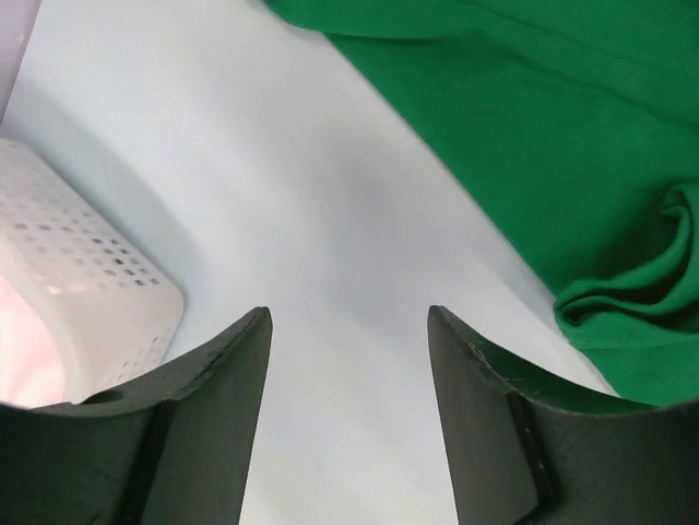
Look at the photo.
What direction, left or right, puts the gripper in line with the green cloth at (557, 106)?
right

How far in the gripper's pointing direction does the green cloth lie beyond the fingertips (m)? Number only.
0.071

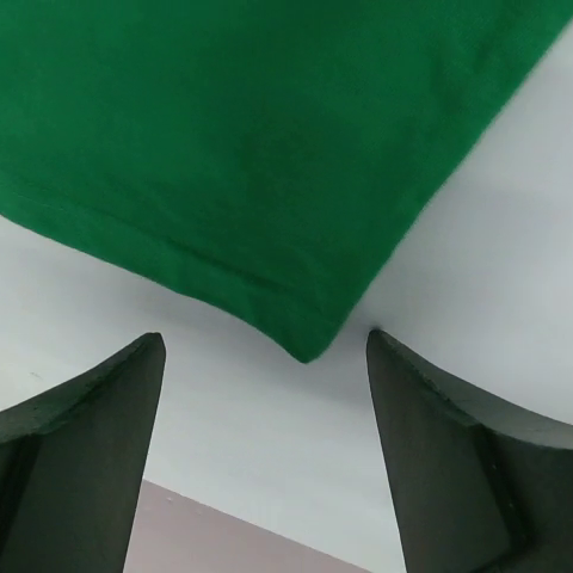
How far in the gripper's pointing direction does the green cloth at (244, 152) lie beyond the fingertips (m)? Number only.
0.019

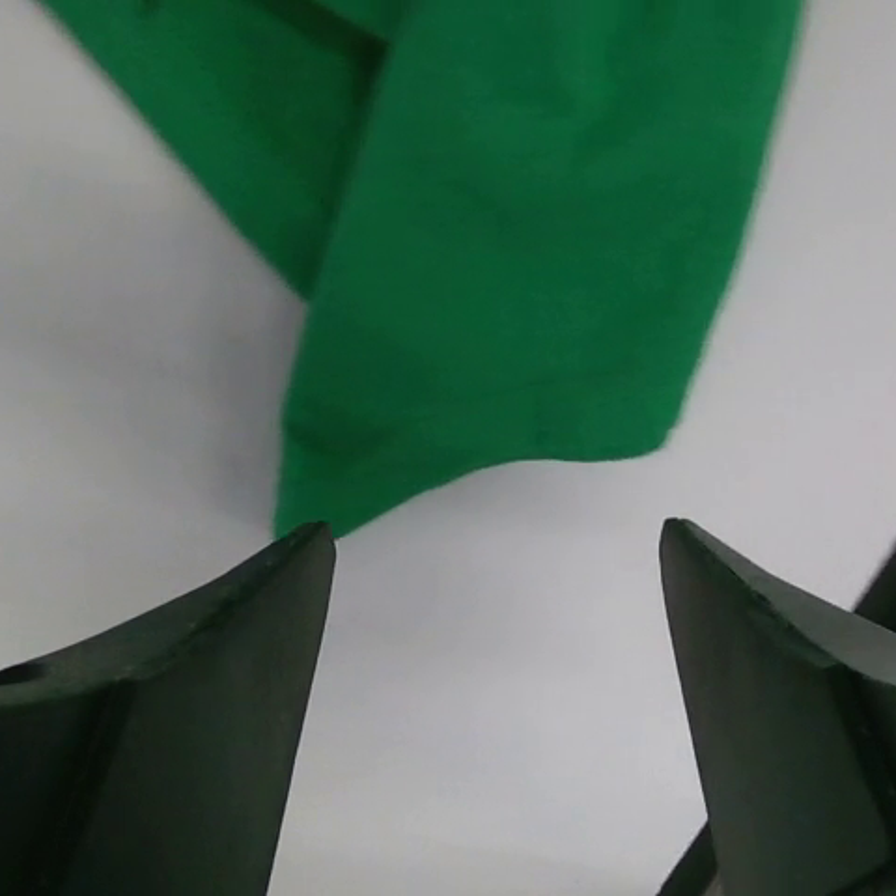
How far in the gripper's pointing direction does the green cloth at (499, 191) lie beyond the fingertips (m)? Number only.
0.067

